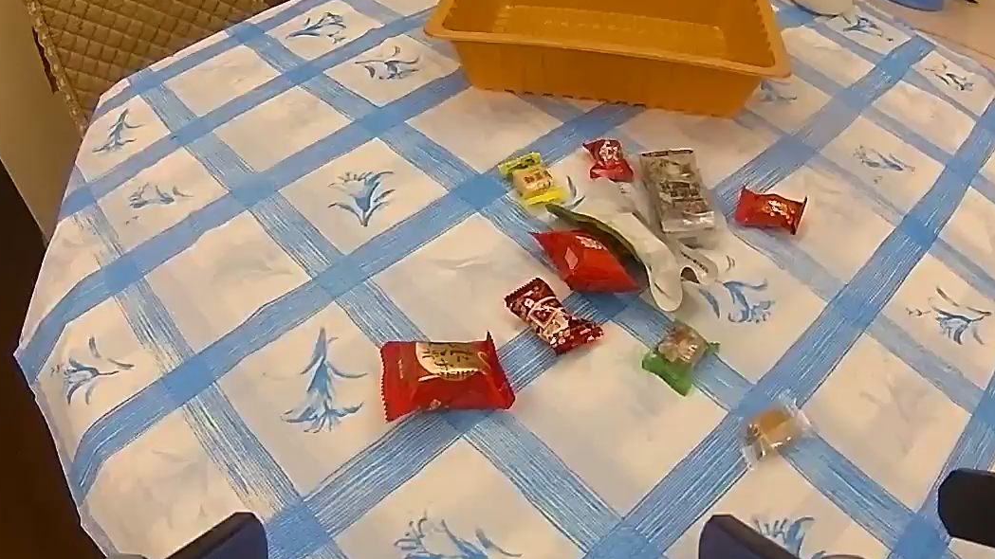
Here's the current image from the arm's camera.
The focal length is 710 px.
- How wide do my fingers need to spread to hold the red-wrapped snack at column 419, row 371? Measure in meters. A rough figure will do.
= 0.03
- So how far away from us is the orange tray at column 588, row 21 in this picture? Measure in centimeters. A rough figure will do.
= 62
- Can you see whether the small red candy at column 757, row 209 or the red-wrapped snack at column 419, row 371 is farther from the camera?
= small red candy
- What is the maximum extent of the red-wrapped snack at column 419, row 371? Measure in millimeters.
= 63
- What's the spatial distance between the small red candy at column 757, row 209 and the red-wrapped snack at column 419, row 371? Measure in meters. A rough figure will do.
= 0.26
